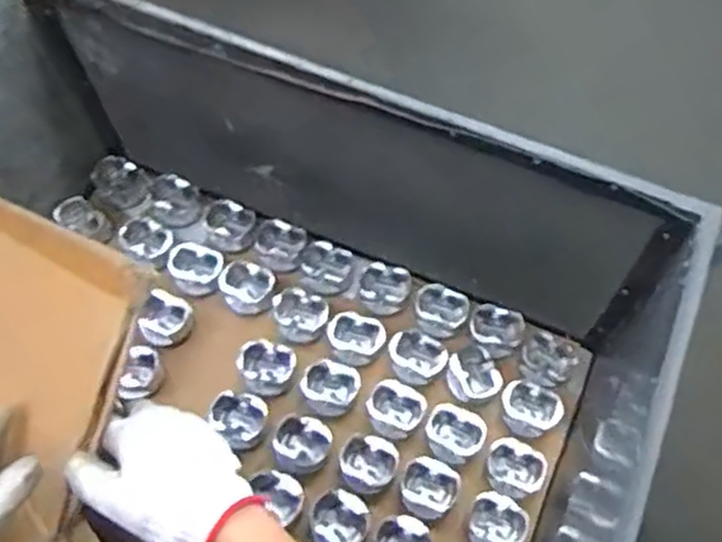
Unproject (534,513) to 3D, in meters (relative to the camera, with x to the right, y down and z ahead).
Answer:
(0.282, 0.393, 1.171)

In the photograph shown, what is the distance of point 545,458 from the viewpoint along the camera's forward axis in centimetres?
121.9

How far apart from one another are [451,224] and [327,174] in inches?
9.36

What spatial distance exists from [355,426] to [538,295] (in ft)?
1.326

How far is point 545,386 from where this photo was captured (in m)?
1.284

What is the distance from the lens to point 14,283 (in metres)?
0.764

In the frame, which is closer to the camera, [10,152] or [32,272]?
[32,272]

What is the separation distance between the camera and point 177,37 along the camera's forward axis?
113.0 cm

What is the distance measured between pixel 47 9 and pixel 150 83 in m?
0.187

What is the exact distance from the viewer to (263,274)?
1.398 meters

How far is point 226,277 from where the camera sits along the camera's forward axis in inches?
54.33

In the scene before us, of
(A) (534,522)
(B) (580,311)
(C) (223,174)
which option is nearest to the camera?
(A) (534,522)

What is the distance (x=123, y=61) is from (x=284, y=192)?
0.360 metres

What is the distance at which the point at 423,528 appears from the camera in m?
1.194

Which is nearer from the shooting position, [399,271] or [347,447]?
[347,447]

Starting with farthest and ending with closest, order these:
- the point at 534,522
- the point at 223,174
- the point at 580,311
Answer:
the point at 223,174, the point at 580,311, the point at 534,522

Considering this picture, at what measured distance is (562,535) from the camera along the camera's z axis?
1.132 meters

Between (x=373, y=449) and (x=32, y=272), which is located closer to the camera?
(x=32, y=272)

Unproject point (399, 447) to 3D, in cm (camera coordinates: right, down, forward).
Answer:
(6.6, 29.8, 123.5)

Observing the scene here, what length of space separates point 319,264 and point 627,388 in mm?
596

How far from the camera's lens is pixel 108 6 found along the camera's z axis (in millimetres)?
1148

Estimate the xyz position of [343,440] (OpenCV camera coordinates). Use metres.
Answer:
(-0.029, 0.292, 1.261)

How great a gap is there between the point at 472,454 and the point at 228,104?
722 millimetres
